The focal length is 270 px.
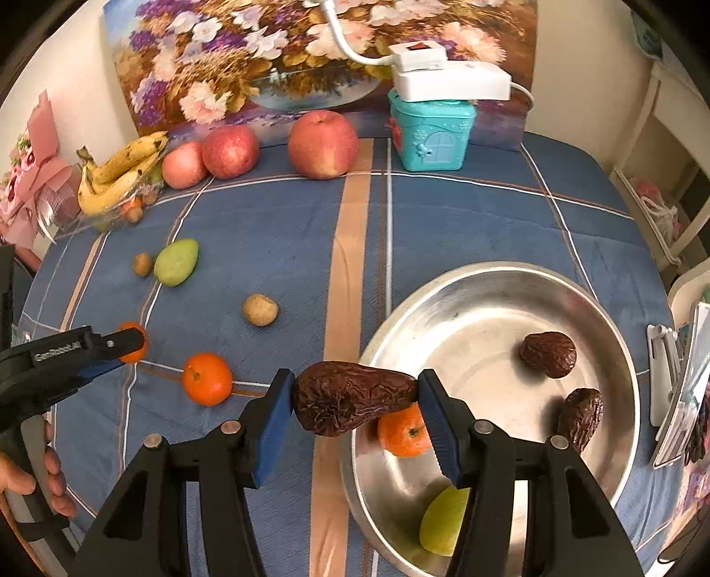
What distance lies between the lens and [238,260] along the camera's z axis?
0.234m

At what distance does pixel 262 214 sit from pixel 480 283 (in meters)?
0.212

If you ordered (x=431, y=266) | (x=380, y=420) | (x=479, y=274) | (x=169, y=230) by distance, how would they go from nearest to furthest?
1. (x=380, y=420)
2. (x=479, y=274)
3. (x=431, y=266)
4. (x=169, y=230)

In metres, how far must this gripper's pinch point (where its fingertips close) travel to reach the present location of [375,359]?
0.030

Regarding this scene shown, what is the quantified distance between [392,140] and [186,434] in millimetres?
393

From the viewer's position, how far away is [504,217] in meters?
0.230

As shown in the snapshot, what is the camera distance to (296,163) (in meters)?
0.256

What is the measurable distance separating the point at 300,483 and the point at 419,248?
19.9 cm

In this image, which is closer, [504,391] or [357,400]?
[357,400]

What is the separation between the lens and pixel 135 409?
18.1 cm

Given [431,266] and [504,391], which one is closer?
[504,391]

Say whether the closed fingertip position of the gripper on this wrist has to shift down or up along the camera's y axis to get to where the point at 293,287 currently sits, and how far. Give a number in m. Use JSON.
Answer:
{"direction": "up", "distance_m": 0.050}

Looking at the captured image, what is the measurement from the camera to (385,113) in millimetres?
280

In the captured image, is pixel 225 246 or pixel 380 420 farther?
pixel 225 246

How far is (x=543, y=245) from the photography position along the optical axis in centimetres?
21.3

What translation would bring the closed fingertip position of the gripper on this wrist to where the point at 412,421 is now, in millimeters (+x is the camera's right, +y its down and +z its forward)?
(32, 30, 13)

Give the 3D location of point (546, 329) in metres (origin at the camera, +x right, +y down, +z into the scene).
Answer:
(0.154, 0.020, 0.178)

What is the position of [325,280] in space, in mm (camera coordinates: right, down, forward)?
(-22, -19, 213)

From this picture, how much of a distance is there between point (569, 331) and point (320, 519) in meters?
0.235

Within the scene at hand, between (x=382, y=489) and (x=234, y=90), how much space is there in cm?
44.6

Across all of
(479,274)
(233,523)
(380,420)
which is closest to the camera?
(233,523)

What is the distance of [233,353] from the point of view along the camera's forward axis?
0.199 m

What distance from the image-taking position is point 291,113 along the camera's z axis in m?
0.286

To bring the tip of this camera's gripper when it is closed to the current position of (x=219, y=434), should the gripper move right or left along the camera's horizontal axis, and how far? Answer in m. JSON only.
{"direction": "left", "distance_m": 0.043}

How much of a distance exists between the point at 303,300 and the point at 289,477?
0.438ft

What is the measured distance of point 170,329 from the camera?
0.700 ft

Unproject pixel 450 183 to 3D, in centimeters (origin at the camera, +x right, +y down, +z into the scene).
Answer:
(10.2, -12.9, 25.7)
